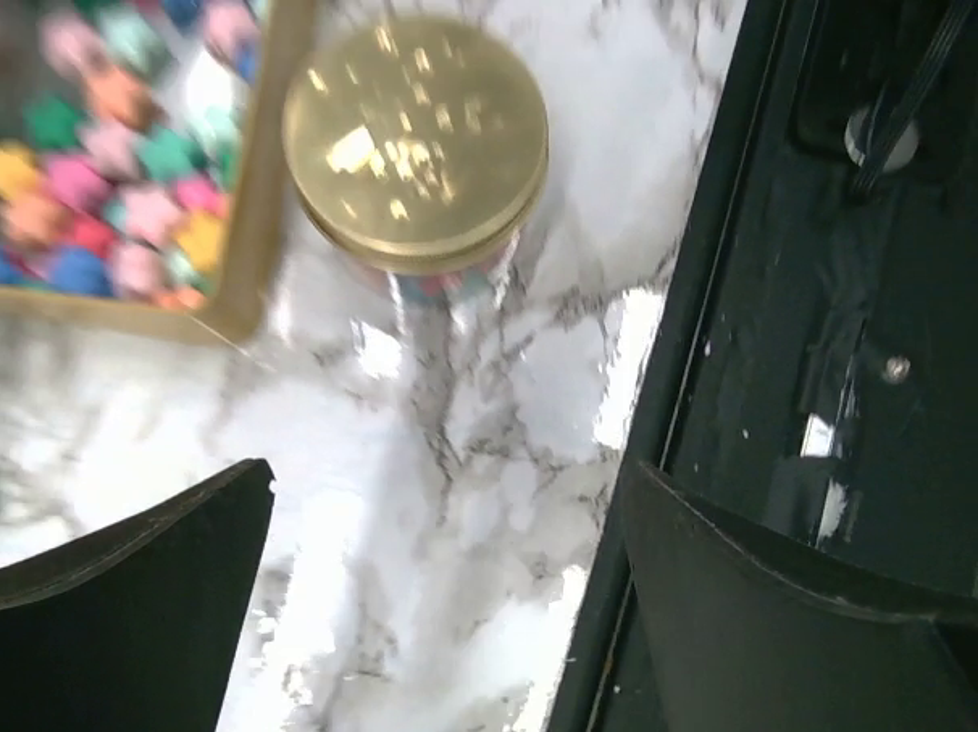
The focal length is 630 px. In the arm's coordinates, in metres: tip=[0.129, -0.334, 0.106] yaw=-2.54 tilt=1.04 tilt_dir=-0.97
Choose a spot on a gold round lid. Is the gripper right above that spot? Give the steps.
Gold round lid: at (417, 128)
Where the gripper would land: (447, 483)
Gap right in the image: about -0.009 m
Gap up in the image: about 0.108 m
Image right, in the arm's axes = (cos(yaw), sin(yaw)) = (cos(-2.54), sin(-2.54)) = (-0.824, -0.566)
Image up, in the arm's axes = (-sin(yaw), cos(yaw)) = (0.566, -0.824)
Move = gap right * image right + gap up * image up = -0.009 * (-0.824, -0.566) + 0.108 * (0.566, -0.824) = (0.069, -0.084) m
Goal = tip + move = (0.129, -0.334) + (0.069, -0.084) = (0.198, -0.418) m
Distance to move = sqrt(0.069^2 + (-0.084)^2) = 0.109 m
Lined up (within 0.02 m)? 0.109 >= 0.02, so no
